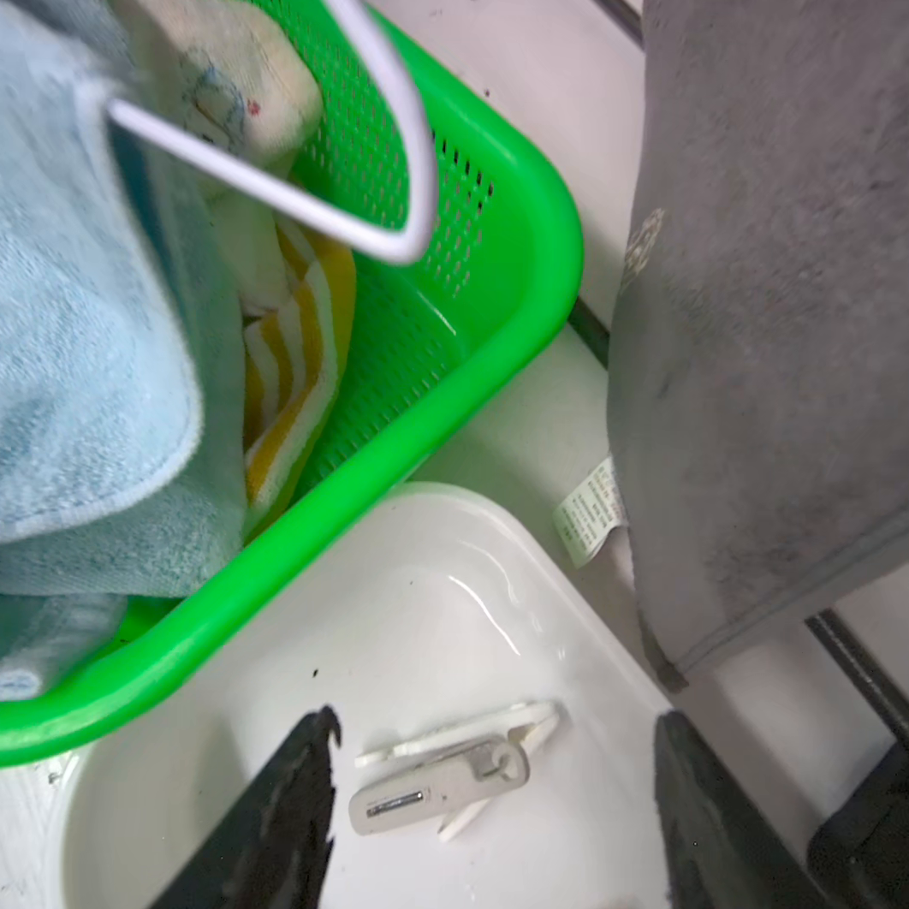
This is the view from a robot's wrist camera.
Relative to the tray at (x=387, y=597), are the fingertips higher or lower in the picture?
lower
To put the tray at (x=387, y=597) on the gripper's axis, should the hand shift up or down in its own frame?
down
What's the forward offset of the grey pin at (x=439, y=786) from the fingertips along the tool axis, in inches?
2.3 inches
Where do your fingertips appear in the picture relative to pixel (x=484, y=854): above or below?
above
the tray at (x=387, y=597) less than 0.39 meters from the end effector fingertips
yep
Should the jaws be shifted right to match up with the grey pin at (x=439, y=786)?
nope
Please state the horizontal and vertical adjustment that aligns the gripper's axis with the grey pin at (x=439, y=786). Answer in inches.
left 0.8 inches, then down 4.1 inches
